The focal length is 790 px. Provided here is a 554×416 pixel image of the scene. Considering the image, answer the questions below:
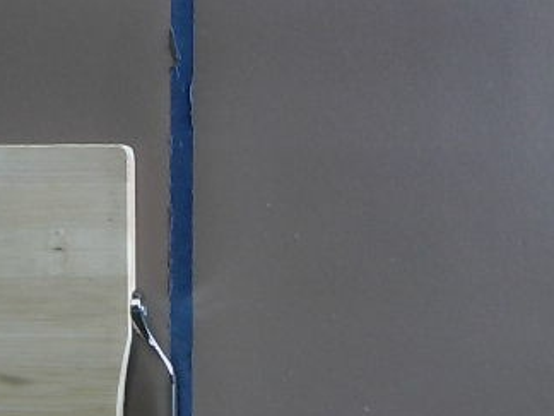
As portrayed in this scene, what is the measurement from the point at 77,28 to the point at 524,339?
0.235m

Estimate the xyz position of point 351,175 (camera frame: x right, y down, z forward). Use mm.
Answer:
(32, -14, 344)

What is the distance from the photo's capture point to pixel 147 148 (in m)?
0.342

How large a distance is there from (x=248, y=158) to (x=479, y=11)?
0.384ft

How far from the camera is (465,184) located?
344mm

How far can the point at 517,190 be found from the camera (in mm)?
344

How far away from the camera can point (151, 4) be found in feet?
1.111

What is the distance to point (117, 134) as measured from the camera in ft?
1.121

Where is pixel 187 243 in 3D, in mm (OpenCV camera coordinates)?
(-39, 16, 344)

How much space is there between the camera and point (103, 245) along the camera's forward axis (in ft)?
1.086

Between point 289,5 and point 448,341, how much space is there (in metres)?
0.160

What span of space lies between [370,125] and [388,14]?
4.9 centimetres

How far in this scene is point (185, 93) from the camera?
34.1cm

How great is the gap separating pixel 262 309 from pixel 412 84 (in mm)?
116

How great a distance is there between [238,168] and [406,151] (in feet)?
0.238

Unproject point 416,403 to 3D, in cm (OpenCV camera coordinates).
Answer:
(5.9, 8.3, 34.9)

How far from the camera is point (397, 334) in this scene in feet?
1.141

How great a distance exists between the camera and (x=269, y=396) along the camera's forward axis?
1.144 ft
